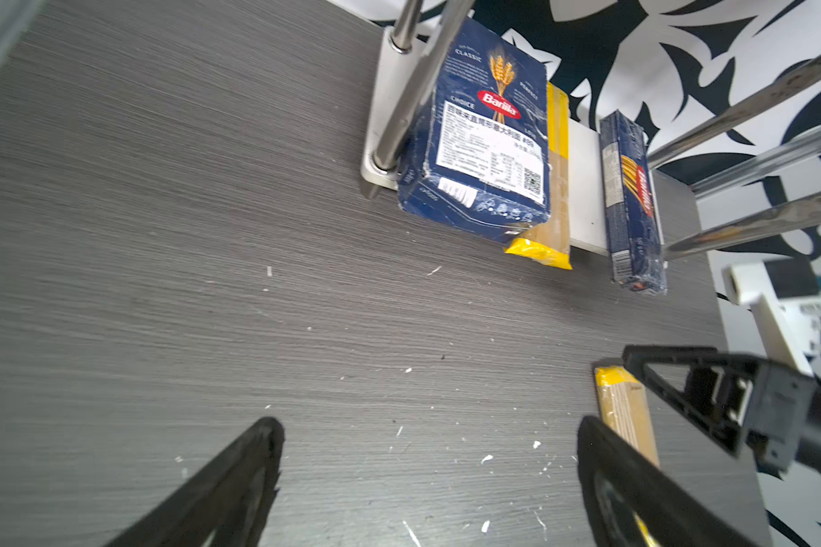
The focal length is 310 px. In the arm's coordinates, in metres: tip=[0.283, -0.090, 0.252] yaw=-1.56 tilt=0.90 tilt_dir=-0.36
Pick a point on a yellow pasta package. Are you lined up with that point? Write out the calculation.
Yellow pasta package: at (543, 244)
Spot straight below the gripper: (320, 399)
Error right in the picture ≈ 0.210 m
Error up in the picture ≈ 0.151 m
Picture right, in the arm's axes = (cos(yaw), sin(yaw)) = (cos(-1.56), sin(-1.56)) = (0.011, -1.000)
Picture up, in the arm's axes = (-sin(yaw), cos(yaw)) = (1.000, 0.011)
Move = error right × picture right + error up × picture up = 0.210 × (0.011, -1.000) + 0.151 × (1.000, 0.011) = (0.153, -0.208) m
New position = tip + move = (0.283, -0.090) + (0.153, -0.208) = (0.436, -0.298) m
Length of the move = √(0.153² + (-0.208)²) = 0.258 m
Lined up (within 0.02 m)? 0.258 ≥ 0.02, so no
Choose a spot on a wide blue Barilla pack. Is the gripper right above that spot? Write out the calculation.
Wide blue Barilla pack: at (473, 162)
Spot straight below the gripper: (320, 399)
Error right in the picture ≈ 0.096 m
Error up in the picture ≈ 0.192 m
Picture right, in the arm's axes = (cos(yaw), sin(yaw)) = (cos(-1.56), sin(-1.56)) = (0.011, -1.000)
Picture up, in the arm's axes = (-sin(yaw), cos(yaw)) = (1.000, 0.011)
Move = error right × picture right + error up × picture up = 0.096 × (0.011, -1.000) + 0.192 × (1.000, 0.011) = (0.193, -0.094) m
New position = tip + move = (0.283, -0.090) + (0.193, -0.094) = (0.476, -0.184) m
Length of the move = √(0.193² + (-0.094)²) = 0.215 m
Lined up (within 0.02 m)? 0.215 ≥ 0.02, so no
